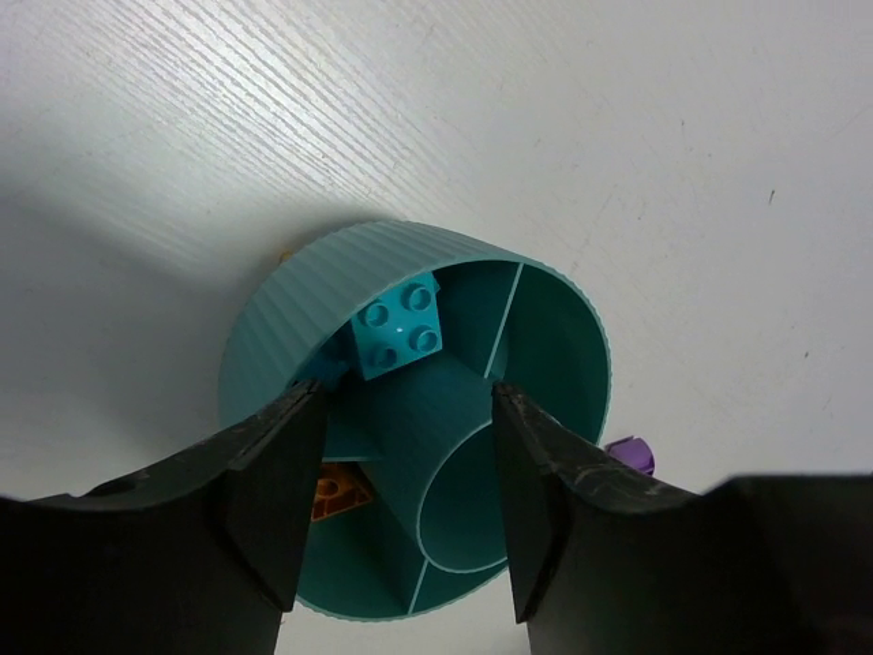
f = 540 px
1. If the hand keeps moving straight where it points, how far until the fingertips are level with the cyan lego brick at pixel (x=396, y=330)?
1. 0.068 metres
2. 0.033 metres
2. 0.033 metres
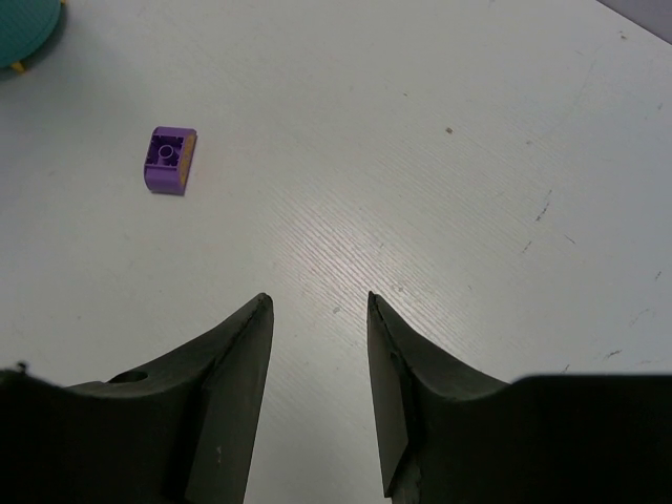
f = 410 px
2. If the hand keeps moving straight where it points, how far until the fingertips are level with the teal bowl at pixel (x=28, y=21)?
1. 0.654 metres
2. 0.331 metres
2. 0.331 metres
